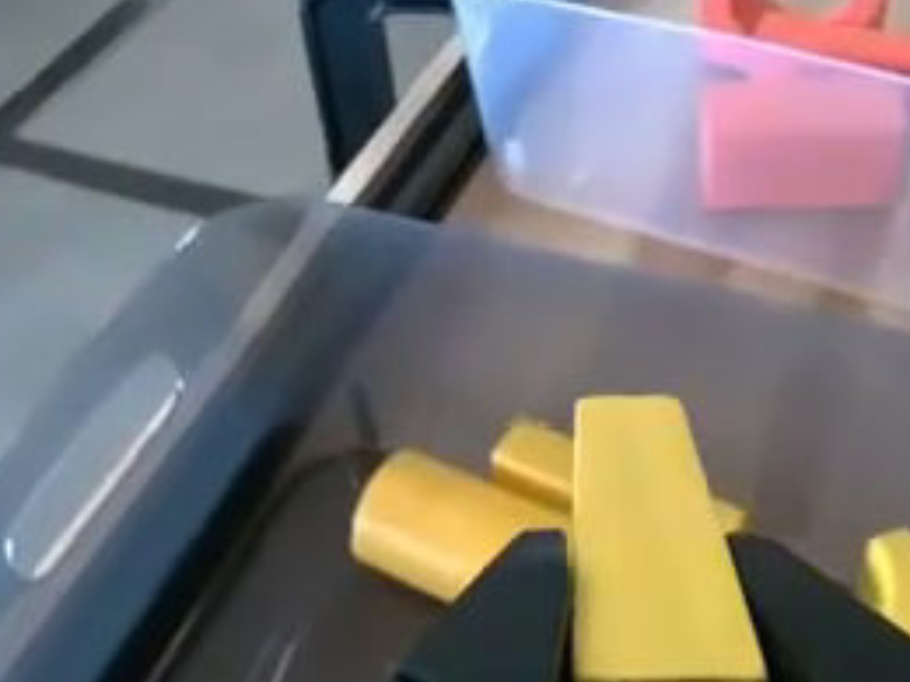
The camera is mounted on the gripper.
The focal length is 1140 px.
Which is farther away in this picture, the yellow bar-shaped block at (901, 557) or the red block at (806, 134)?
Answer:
red block
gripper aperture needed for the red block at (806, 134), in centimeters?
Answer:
5.9
